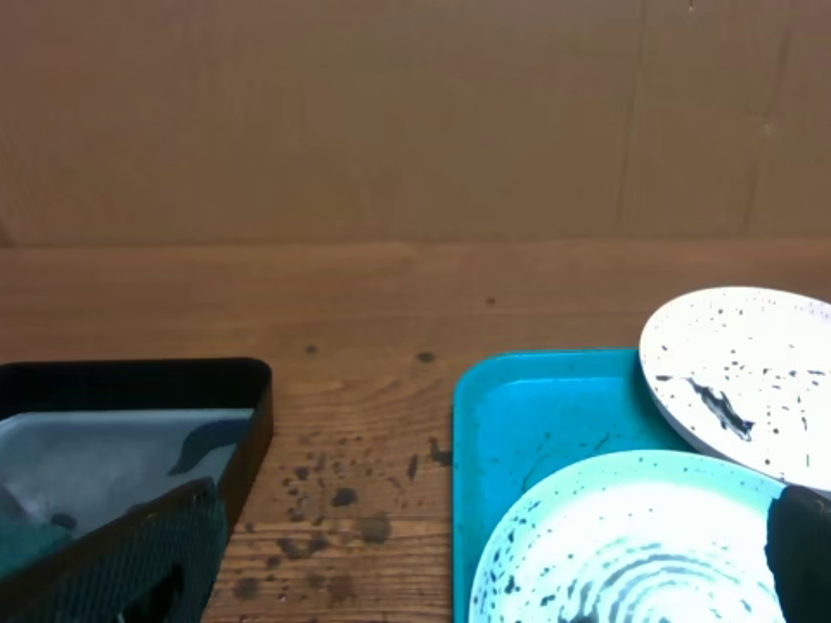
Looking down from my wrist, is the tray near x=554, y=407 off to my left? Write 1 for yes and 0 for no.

0

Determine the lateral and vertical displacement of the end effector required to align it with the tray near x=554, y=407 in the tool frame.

3.8cm right, then 14.4cm down

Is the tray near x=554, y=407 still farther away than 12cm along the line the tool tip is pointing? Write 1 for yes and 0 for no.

1

